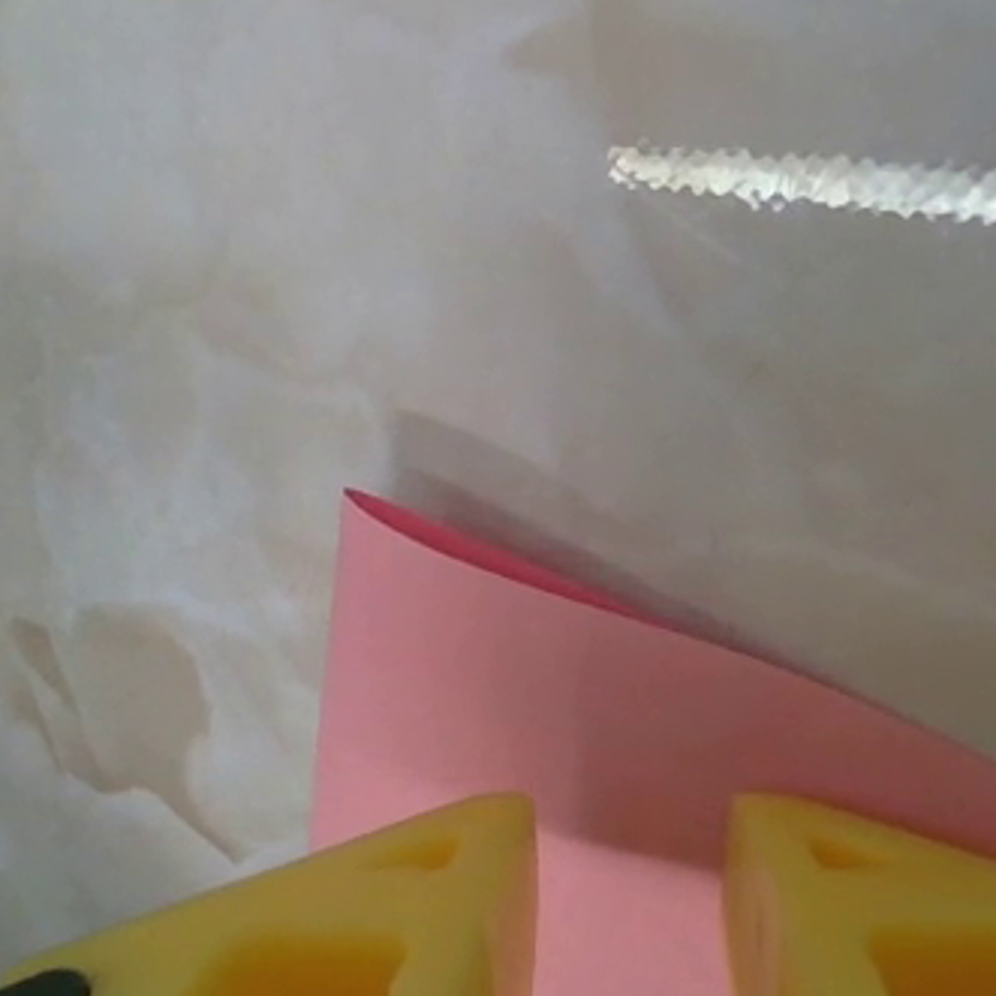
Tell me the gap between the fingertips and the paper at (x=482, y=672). 2.0 cm in a straight line.
